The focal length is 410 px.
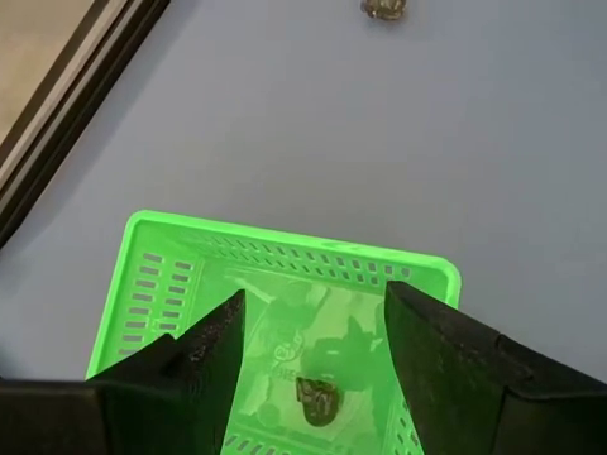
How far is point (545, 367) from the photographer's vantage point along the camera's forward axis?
0.065 m

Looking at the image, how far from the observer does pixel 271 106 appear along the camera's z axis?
259mm

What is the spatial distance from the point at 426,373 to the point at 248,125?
209 millimetres

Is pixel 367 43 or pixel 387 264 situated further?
pixel 367 43

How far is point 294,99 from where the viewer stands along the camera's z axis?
256 mm

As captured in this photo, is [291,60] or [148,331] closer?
[148,331]

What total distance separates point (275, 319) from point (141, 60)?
0.214m

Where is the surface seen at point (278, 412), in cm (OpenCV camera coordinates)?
(-1.3, 9.8, 21.4)

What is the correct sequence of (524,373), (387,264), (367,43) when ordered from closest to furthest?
(524,373), (387,264), (367,43)

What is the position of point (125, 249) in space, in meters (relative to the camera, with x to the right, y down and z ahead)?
(-0.087, 0.011, 0.193)

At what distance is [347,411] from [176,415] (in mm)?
173

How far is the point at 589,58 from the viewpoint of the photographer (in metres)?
0.222

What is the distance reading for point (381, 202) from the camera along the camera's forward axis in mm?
229

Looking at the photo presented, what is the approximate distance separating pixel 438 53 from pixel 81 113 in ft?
0.803

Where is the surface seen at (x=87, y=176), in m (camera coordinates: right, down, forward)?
(-0.155, -0.037, 0.281)

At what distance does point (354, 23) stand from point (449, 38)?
5.7cm

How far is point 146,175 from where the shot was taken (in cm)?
26.9

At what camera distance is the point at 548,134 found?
0.218 meters

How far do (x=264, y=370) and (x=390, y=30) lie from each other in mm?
212

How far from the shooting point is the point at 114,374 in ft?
0.190

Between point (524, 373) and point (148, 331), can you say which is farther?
point (148, 331)

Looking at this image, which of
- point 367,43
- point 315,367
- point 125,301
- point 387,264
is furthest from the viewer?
point 367,43

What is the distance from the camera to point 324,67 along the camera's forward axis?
256 millimetres
